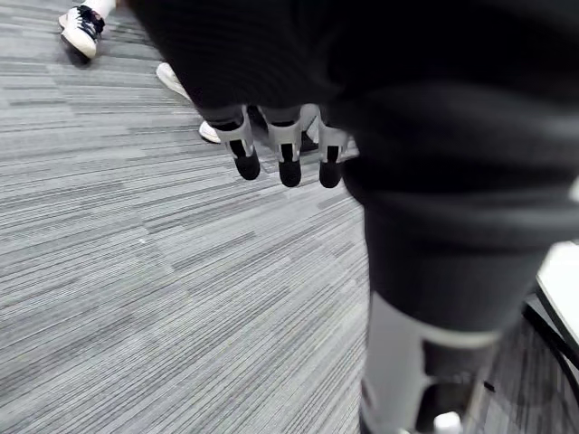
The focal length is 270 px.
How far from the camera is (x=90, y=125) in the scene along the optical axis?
73.7 cm

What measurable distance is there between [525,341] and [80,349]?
1333 millimetres

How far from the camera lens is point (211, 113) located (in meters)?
0.097

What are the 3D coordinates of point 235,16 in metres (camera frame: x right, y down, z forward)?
(-0.012, -0.042, 0.056)

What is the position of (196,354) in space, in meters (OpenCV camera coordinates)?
(-0.191, 0.246, 0.521)

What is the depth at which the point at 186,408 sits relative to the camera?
468 millimetres

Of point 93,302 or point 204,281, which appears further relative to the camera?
point 204,281

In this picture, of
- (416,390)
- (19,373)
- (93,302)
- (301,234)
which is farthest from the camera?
(301,234)

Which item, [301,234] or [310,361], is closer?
[310,361]

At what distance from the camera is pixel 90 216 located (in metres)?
0.594

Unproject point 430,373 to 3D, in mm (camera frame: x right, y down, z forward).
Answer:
(35, 39, 71)

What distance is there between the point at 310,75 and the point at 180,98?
107.5 cm

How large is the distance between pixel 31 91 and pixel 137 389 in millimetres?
810

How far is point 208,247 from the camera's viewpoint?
0.674m

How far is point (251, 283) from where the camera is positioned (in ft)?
2.174

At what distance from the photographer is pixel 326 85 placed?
61 millimetres

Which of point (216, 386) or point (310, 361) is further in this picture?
point (310, 361)

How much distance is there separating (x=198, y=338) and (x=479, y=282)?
1.877 ft

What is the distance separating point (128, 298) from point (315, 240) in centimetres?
50.5

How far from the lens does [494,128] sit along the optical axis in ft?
0.160

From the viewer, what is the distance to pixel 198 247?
0.661 metres

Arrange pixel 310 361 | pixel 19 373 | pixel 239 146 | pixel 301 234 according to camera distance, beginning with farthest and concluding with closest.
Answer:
pixel 301 234
pixel 310 361
pixel 19 373
pixel 239 146

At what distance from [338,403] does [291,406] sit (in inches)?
4.18
